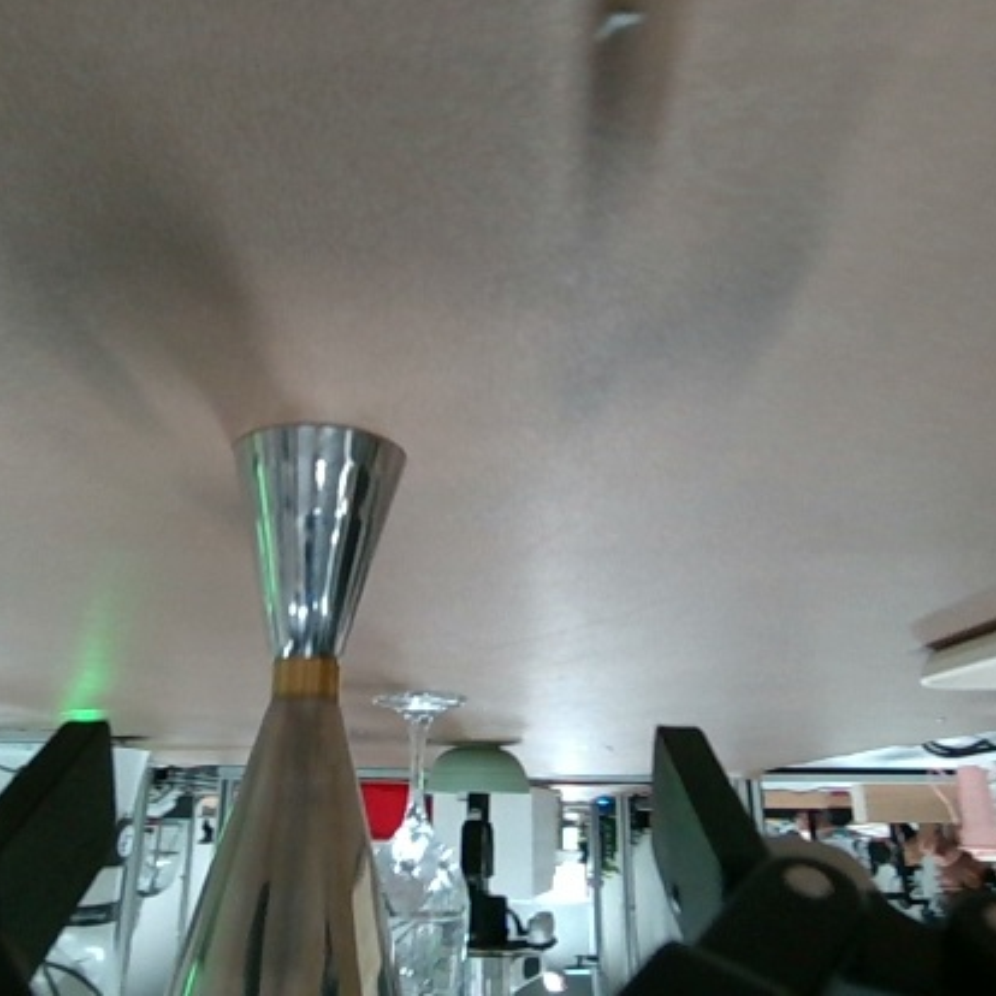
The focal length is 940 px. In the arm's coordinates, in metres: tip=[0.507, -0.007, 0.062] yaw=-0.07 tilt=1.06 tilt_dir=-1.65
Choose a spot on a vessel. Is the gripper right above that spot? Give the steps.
Vessel: at (311, 542)
Going straight down, the gripper lands at: (389, 405)
Gap right in the image ~ -0.019 m
Gap up in the image ~ -0.021 m
Image right, in the arm's axes = (cos(yaw), sin(yaw)) = (cos(-0.07), sin(-0.07)) = (0.998, -0.070)
Image up, in the arm's axes = (-sin(yaw), cos(yaw)) = (0.070, 0.998)
Move = gap right * image right + gap up * image up = -0.019 * (0.998, -0.070) + (-0.021) * (0.070, 0.998) = (-0.020, -0.020) m
New position = tip + move = (0.507, -0.007) + (-0.020, -0.020) = (0.487, -0.027) m
Length of the move = sqrt((-0.020)**2 + (-0.020)**2) = 0.028 m
Lined up (within 0.02 m)? 0.028 >= 0.02, so no
